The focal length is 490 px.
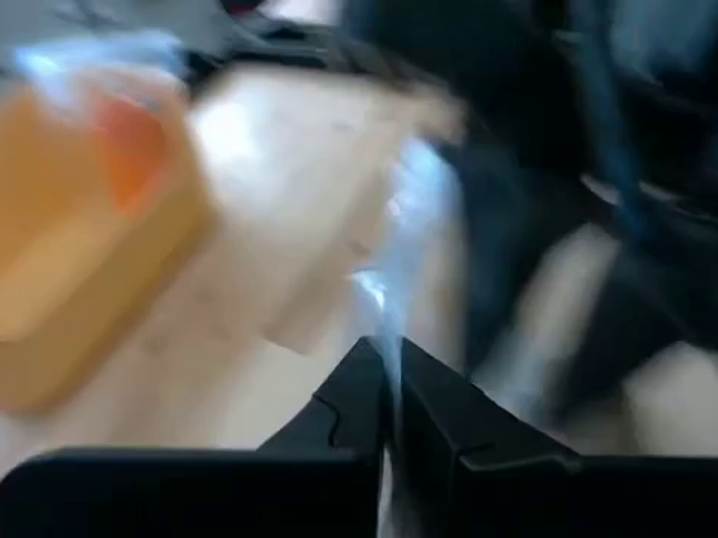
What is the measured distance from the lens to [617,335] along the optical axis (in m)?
0.145

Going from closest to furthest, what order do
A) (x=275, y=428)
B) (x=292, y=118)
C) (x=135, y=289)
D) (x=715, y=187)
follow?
(x=715, y=187) → (x=275, y=428) → (x=135, y=289) → (x=292, y=118)

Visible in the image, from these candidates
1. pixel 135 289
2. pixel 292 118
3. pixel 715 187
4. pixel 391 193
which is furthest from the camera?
pixel 292 118

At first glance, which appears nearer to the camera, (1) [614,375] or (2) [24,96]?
(1) [614,375]

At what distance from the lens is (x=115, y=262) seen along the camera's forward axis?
0.336 m

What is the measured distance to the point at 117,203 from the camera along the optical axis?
42.3 centimetres

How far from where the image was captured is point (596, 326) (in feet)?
0.498

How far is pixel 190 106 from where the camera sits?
1.864 ft

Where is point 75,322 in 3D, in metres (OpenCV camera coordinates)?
(-0.195, 0.037, 0.321)

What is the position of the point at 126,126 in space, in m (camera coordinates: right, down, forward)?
(-0.191, -0.117, 0.386)

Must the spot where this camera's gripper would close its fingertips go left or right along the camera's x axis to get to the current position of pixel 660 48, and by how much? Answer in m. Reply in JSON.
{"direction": "right", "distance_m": 0.060}

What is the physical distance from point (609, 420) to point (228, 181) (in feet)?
1.211

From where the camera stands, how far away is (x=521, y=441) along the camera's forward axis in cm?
6.1

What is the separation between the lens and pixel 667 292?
13.7 cm

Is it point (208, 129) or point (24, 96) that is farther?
point (208, 129)

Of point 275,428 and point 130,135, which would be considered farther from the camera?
point 130,135

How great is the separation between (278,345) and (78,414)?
0.487 feet

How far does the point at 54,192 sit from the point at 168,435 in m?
0.281

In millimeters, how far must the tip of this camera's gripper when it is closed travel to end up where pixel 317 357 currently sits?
224

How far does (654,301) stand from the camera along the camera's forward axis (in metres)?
0.139

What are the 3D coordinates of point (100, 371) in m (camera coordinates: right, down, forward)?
(-0.192, 0.076, 0.347)

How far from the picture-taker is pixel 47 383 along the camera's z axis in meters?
0.319

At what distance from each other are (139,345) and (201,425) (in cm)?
9.0

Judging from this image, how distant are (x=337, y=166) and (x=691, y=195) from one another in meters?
0.350

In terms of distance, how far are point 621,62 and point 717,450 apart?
240 mm

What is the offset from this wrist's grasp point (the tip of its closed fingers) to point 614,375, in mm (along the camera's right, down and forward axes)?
(70, 11, 34)

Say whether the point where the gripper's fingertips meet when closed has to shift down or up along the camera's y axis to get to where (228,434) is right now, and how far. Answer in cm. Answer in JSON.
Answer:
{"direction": "down", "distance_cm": 8.5}
